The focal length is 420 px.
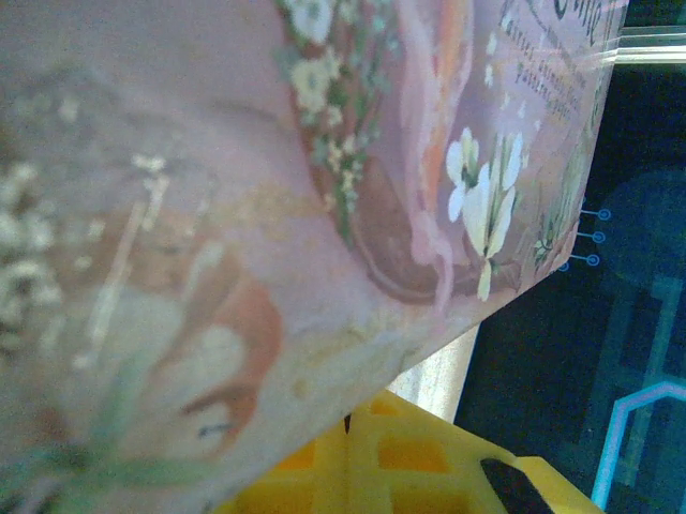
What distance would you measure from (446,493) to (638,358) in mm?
679

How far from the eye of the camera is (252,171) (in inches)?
1.84

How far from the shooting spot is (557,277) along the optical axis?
25.76 inches

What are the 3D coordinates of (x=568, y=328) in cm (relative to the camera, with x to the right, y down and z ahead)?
(34.6, 11.0, 63.5)

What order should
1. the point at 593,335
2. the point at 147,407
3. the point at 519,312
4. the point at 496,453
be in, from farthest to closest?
the point at 519,312
the point at 593,335
the point at 496,453
the point at 147,407

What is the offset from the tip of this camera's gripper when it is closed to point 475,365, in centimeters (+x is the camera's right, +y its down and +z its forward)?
(21.7, 14.6, 59.1)

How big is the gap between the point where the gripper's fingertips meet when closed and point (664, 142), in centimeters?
74.4

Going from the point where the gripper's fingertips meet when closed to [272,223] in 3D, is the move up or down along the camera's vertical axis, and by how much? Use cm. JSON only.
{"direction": "up", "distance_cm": 3.8}

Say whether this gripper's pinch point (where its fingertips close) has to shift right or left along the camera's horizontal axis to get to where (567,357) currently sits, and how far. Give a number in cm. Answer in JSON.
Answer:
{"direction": "right", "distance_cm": 33.9}

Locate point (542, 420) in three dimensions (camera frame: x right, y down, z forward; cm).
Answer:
(30.3, 24.8, 62.7)

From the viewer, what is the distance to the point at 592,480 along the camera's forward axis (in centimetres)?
58.7

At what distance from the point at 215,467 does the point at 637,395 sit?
27.82 inches

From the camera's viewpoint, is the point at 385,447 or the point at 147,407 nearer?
the point at 147,407

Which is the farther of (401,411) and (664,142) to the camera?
(664,142)

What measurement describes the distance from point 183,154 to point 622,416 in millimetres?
721

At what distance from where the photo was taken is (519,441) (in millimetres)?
635

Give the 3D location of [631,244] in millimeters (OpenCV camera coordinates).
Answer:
(432, -18, 617)

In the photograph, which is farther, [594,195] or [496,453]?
[594,195]

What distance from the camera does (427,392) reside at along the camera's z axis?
0.45 metres

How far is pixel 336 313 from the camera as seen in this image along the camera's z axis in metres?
0.06

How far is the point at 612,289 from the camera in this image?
61.8cm

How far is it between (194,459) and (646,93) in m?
0.82

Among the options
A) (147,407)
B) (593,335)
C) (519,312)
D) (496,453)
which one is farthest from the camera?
(519,312)

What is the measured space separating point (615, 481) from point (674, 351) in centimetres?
19.8

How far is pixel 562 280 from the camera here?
0.65m

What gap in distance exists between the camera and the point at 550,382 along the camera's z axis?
63.1 cm

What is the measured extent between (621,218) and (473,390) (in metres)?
0.35
